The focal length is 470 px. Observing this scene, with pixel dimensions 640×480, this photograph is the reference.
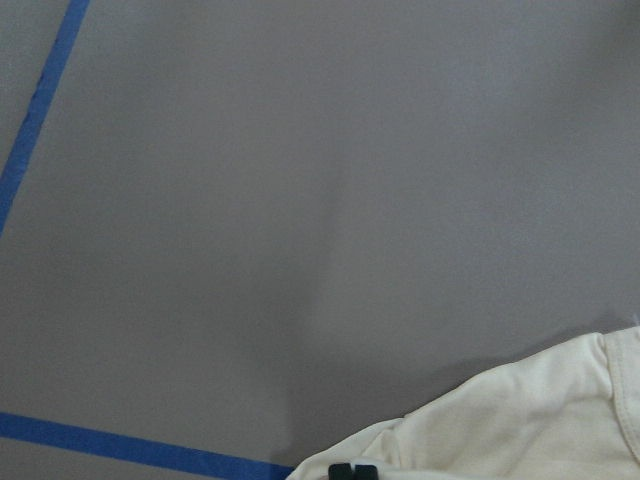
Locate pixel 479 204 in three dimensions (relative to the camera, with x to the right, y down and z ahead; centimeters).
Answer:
(8.3, -2.0, 24.4)

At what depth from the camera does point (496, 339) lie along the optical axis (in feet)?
0.756

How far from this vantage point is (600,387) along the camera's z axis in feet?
0.753

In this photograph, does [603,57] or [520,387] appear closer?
[520,387]

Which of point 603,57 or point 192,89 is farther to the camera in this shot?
point 603,57

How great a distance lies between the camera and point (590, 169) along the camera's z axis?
0.257 m

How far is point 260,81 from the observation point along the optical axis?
0.250 meters

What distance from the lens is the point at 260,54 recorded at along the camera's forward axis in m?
0.254

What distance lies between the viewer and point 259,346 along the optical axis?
0.218 m

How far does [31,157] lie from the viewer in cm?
22.9

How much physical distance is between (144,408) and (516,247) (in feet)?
0.647

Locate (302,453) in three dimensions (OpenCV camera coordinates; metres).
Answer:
(-0.008, 0.095, 0.210)

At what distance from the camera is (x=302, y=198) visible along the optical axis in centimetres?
23.7

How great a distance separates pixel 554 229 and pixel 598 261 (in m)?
0.028

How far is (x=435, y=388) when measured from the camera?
0.223 meters

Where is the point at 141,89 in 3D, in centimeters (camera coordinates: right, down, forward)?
(-9.3, -8.0, 24.2)

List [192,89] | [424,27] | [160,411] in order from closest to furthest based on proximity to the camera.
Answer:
[160,411] < [192,89] < [424,27]

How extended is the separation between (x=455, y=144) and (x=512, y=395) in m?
0.132

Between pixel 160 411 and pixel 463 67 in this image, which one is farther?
pixel 463 67

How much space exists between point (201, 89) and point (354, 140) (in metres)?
0.085

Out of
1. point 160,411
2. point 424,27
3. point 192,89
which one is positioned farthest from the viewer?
point 424,27

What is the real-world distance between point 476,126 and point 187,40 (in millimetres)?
164

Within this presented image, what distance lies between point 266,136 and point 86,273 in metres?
0.110
